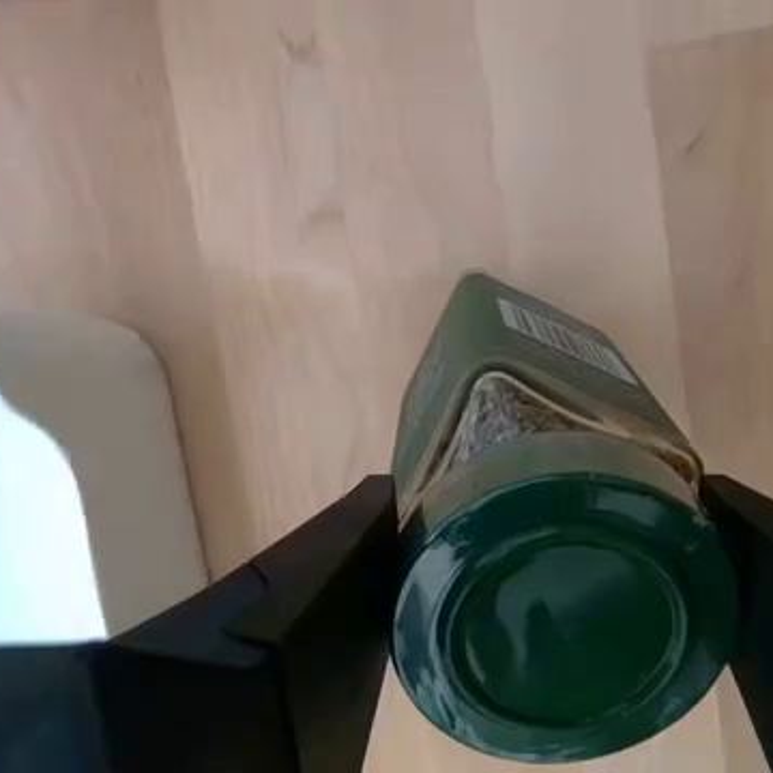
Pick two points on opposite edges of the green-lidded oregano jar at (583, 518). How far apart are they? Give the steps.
True size ≈ 3.9 cm
Opposite edges: (400, 518), (709, 518)
Apparent size = 709 - 400 = 309 px
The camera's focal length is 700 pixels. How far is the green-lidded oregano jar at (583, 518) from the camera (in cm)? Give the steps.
Distance = focal length × true size / apparent size = 700 × 3.9 / 309 = 8.8 cm
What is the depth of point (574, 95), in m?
0.201
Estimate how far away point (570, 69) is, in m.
0.200
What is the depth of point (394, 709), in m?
0.231
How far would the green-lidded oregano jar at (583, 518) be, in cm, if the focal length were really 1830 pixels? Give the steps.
Distance = focal length × true size / apparent size = 1830 × 3.9 / 309 = 23.1 cm
